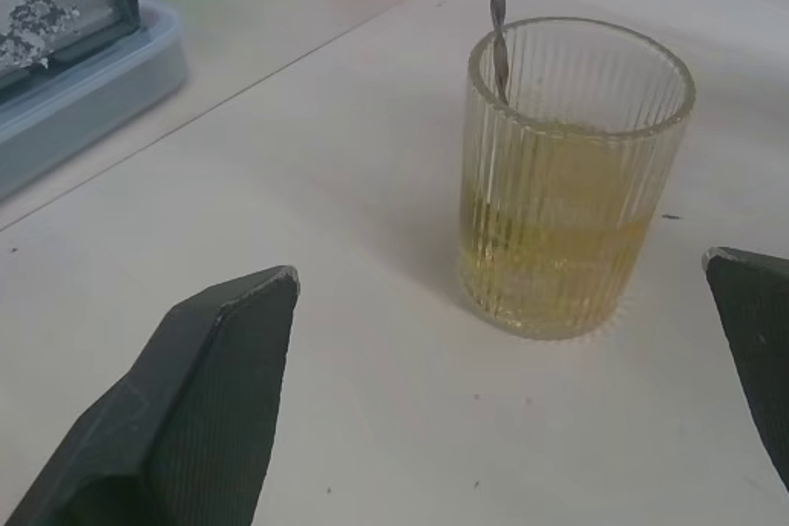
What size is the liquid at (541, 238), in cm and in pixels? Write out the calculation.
Actual size ≈ 6.4 cm
Edges: (461, 238), (644, 238)
Size in pixels = 644 - 461 = 183 px
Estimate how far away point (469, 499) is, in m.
0.175
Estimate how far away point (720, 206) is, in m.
0.268
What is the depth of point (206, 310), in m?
0.074
